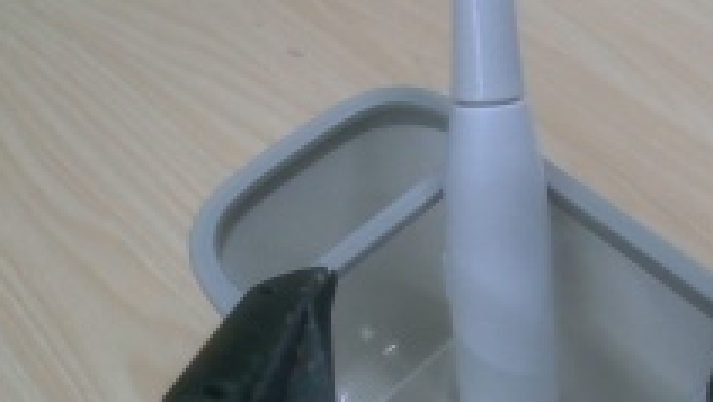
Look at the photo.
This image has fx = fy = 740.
**Question:** Compute the depth difference, the spot at (103, 126) minus the toothbrush near (495, 271).
**Answer:** Just about 21.3 cm.

**Question:** What's the camera depth reading for the holder near (302, 184)?
**Answer:** About 18.7 cm.

**Question:** Measure the straight-line distance from the spot at (474, 393) to the holder near (302, 184).
**Answer:** 6.7 cm

**Question:** What's the range from the camera to the spot at (474, 393)?
**Answer:** It's about 16.5 cm away.

**Question:** Who is nearer to the camera, the spot at (292, 332) or the spot at (76, 214)?
**Answer:** That would be the spot at (292, 332).

**Question:** I want to know how far the spot at (45, 35) is from the camera.
**Answer:** 41.9 cm.

**Question:** What is the depth value of the spot at (542, 76)?
**Answer:** I'd say 34.4 cm.

**Question:** Any idea how far the toothbrush near (495, 271) is from the spot at (76, 214)?
**Answer:** Just about 23.5 cm.

